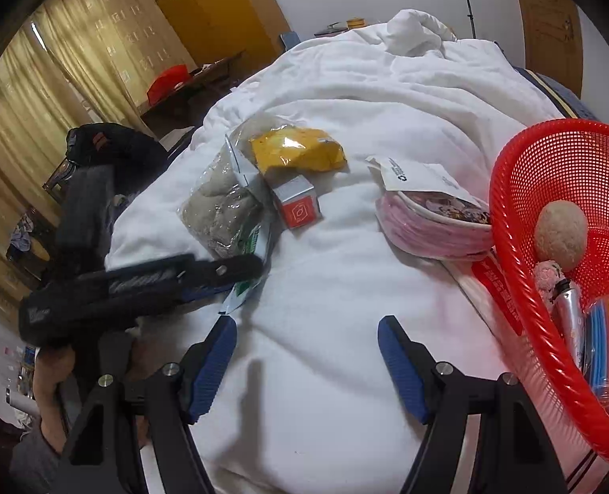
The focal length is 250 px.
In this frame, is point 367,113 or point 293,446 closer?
point 293,446

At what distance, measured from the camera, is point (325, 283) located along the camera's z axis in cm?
15.7

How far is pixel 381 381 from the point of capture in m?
0.10

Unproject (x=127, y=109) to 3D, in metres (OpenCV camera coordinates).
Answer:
(-1.369, -1.077, 1.302)

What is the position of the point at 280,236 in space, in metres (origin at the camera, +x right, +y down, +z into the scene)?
(-0.019, -0.009, 0.198)

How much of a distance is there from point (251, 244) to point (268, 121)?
160mm

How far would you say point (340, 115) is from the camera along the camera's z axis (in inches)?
11.00

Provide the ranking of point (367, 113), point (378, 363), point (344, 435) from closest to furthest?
point (344, 435) < point (378, 363) < point (367, 113)

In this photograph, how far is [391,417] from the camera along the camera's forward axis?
85mm

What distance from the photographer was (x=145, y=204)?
0.27 meters

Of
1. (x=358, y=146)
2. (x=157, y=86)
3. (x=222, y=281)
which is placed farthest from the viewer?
(x=157, y=86)

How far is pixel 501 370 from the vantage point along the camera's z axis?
97 mm

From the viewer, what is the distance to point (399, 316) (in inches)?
5.09

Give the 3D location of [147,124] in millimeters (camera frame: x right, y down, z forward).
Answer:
(-1264, -993, 1491)

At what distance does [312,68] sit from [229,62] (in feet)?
5.07

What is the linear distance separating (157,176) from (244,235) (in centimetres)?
121.1

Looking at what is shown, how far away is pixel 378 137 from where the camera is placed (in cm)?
21.9

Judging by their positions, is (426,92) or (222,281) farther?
(426,92)

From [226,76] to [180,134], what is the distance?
66.5 centimetres

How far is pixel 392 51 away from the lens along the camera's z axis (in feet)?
1.44

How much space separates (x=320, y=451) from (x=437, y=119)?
0.31m

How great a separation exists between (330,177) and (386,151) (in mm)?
60

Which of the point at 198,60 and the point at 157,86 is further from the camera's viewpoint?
the point at 198,60
